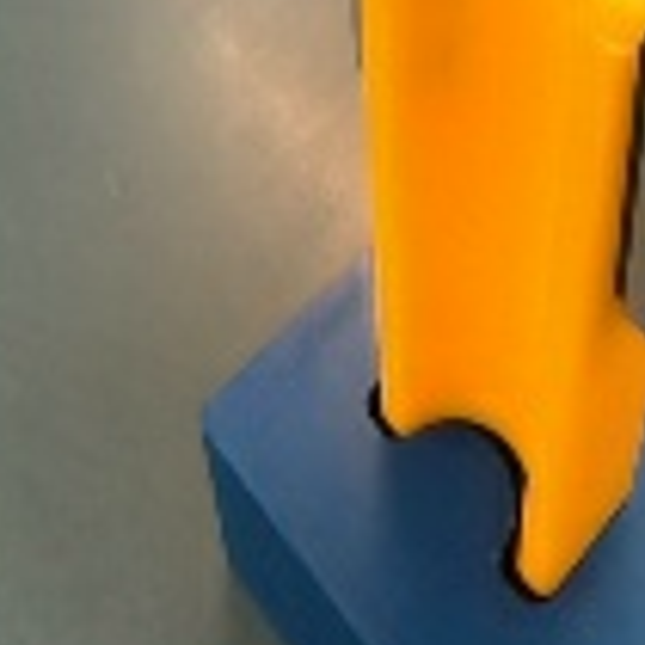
Input: how much further back is pixel column 347, row 46 compared to pixel column 580, row 623
Output: 15.3 cm.
Input: Work out how far pixel column 107, row 291 is from the camera's viewpoint.
Output: 28.6 cm.
Input: Which is the more distant of pixel column 33, row 52 and pixel column 144, row 291?
Output: Pixel column 33, row 52.
Input: From pixel column 107, row 242, how far is pixel column 107, row 291?
Output: 1.4 cm.
Input: Estimate the distance between the camera and pixel column 107, row 242.
Output: 29.4 cm.
Input: What's the distance from my viewpoint to pixel column 125, row 285?
Output: 28.7 cm.
Input: Between pixel column 144, row 291 and pixel column 33, row 52, what's the distance?
Output: 8.9 cm.
